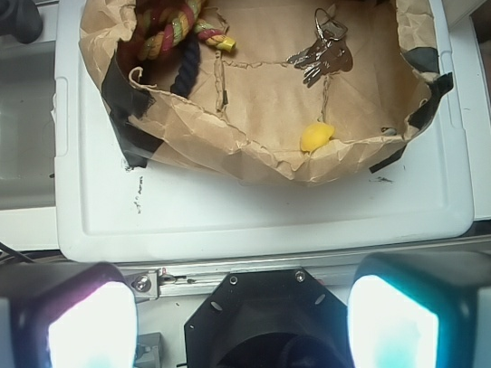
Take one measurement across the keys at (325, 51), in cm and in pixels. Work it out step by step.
Physical size ≈ 7.2 cm
Opposite edges: (307, 85), (342, 23)
Size in pixels = √((342 − 307)² + (85 − 23)²) = 71 px
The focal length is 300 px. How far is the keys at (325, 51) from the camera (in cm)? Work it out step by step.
Depth = focal length × physical size ÷ size in pixels = 300 × 7.2 ÷ 71 = 30.4 cm
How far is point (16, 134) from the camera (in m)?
0.361
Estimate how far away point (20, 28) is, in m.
0.302
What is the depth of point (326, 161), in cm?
17.1
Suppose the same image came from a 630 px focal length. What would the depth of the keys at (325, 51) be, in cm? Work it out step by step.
Depth = focal length × physical size ÷ size in pixels = 630 × 7.2 ÷ 71 = 63.9 cm
